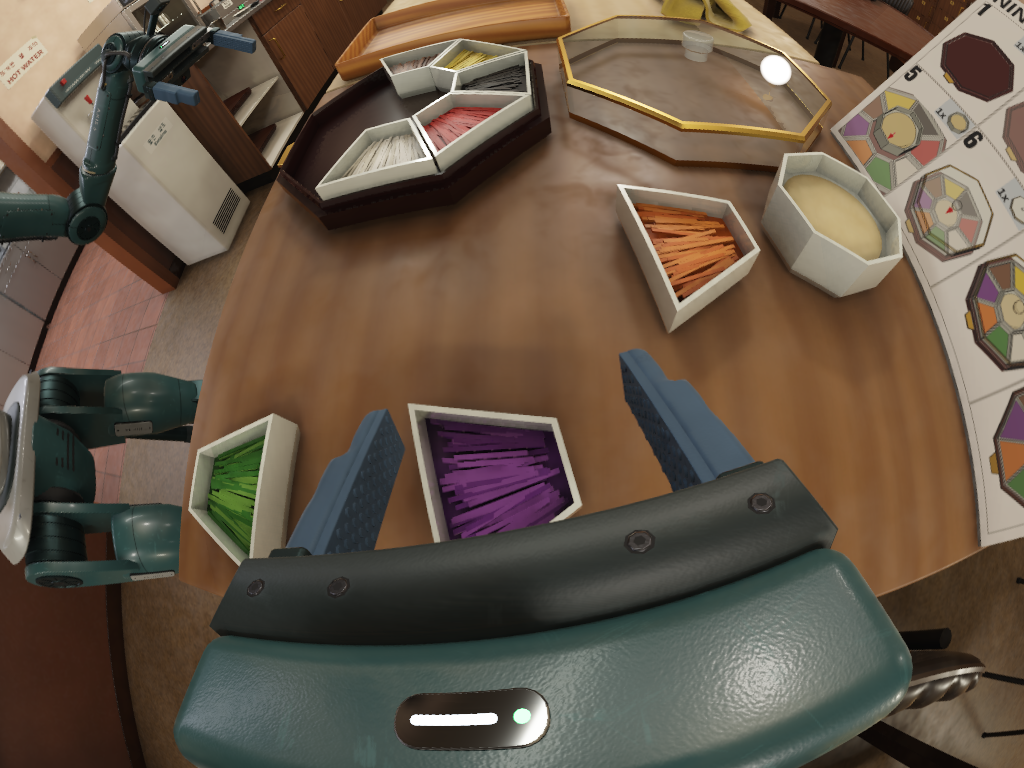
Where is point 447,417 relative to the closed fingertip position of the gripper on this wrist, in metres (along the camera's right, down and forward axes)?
(-0.032, 0.010, 0.062)

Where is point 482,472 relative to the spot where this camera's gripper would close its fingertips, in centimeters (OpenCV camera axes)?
(-1.3, 3.8, 5.3)

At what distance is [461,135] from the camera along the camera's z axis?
270 millimetres

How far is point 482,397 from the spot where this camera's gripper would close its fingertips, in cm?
9.1

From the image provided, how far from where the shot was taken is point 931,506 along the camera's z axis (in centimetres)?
16.3

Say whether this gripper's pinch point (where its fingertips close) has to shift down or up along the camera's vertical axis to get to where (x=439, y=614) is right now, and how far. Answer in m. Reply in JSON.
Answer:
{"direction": "down", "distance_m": 0.026}

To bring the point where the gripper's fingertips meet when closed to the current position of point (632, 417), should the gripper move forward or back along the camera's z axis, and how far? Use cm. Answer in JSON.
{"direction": "forward", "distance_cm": 7.1}

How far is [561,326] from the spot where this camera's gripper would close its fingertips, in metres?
0.112

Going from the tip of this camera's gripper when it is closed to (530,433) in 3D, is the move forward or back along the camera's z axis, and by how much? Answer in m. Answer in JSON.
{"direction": "forward", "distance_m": 0.055}

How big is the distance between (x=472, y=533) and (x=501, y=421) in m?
0.059

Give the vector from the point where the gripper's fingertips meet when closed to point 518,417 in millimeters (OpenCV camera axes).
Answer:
(5, 9, 46)

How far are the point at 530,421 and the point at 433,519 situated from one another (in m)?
0.067

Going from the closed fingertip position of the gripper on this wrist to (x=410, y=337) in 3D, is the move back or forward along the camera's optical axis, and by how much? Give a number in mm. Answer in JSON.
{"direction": "forward", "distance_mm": 113}

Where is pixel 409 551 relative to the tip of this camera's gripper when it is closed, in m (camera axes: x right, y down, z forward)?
(-0.015, 0.022, -0.087)

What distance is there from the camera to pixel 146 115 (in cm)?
91.8

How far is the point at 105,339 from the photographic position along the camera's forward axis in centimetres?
164.3

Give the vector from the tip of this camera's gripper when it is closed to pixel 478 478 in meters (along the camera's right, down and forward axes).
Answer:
(-0.015, 0.041, 0.051)

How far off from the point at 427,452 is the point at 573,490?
0.258ft

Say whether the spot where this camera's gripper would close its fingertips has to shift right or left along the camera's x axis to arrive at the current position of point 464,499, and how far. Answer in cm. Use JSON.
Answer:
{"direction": "left", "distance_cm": 2.2}

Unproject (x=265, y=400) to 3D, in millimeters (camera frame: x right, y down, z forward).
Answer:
(-186, 12, 269)
